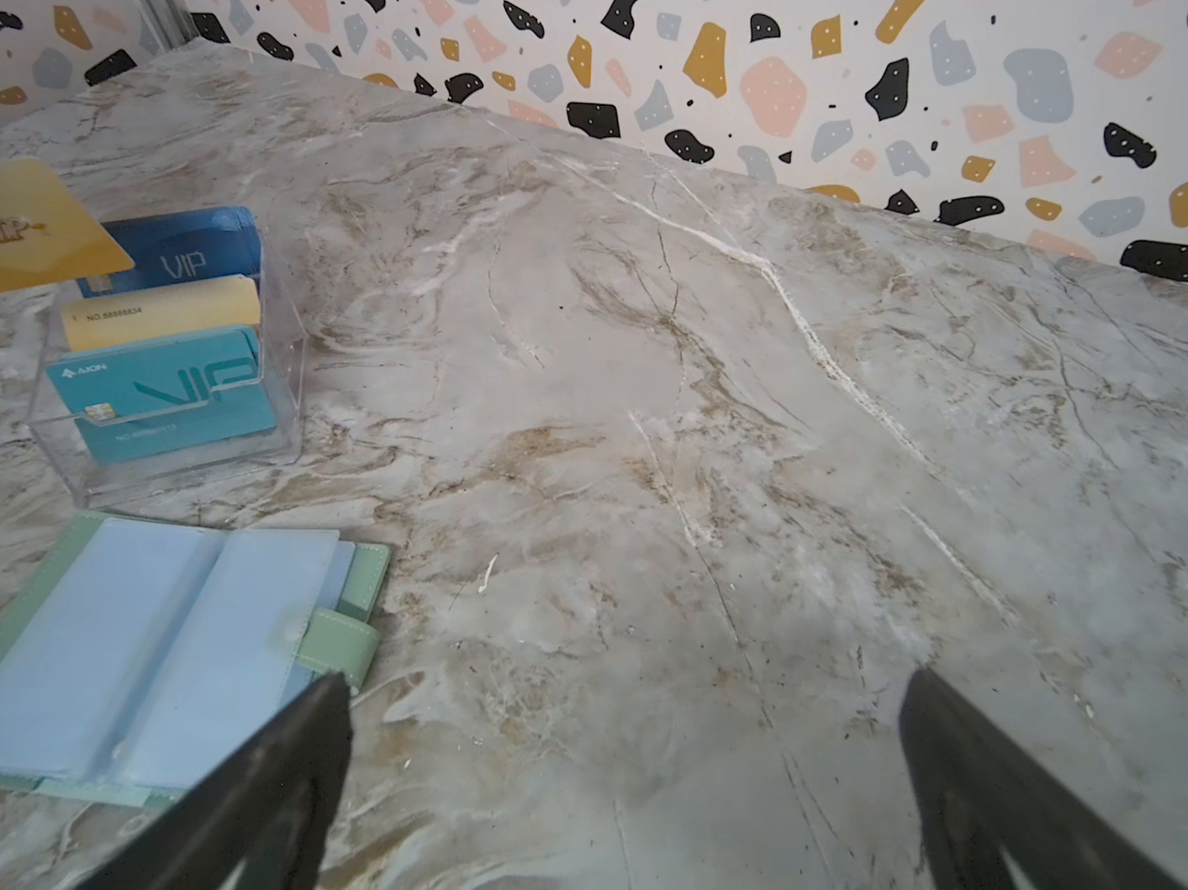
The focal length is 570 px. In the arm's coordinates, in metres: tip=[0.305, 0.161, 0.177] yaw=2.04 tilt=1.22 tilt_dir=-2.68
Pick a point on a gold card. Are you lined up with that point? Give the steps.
Gold card: at (37, 240)
Where the gripper would land if lowered straight down: (617, 837)
Gap right in the image ≈ -0.245 m
Gap up in the image ≈ 0.177 m
Image right, in the arm's axes = (cos(yaw), sin(yaw)) = (cos(2.04), sin(2.04)) = (-0.452, 0.892)
Image up, in the arm's axes = (-sin(yaw), cos(yaw)) = (-0.892, -0.452)
Move = gap right × image right + gap up × image up = -0.245 × (-0.452, 0.892) + 0.177 × (-0.892, -0.452) = (-0.047, -0.299) m
Goal = tip + move = (0.305, 0.161) + (-0.047, -0.299) = (0.258, -0.138) m
Length of the move = √((-0.047)² + (-0.299)²) = 0.303 m
Lined up (within 0.02 m)? 0.303 ≥ 0.02, so no
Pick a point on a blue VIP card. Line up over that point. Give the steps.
Blue VIP card: at (182, 380)
Where the gripper would land if lowered straight down: (617, 837)
Gap right in the image ≈ -0.226 m
Gap up in the image ≈ 0.174 m
Image right, in the arm's axes = (cos(yaw), sin(yaw)) = (cos(2.04), sin(2.04)) = (-0.452, 0.892)
Image up, in the arm's axes = (-sin(yaw), cos(yaw)) = (-0.892, -0.452)
Move = gap right × image right + gap up × image up = -0.226 × (-0.452, 0.892) + 0.174 × (-0.892, -0.452) = (-0.053, -0.280) m
Goal = tip + move = (0.305, 0.161) + (-0.053, -0.280) = (0.252, -0.119) m
Length of the move = √((-0.053)² + (-0.280)²) = 0.285 m
Lined up already (within 0.02 m)? 0.285 ≥ 0.02, so no
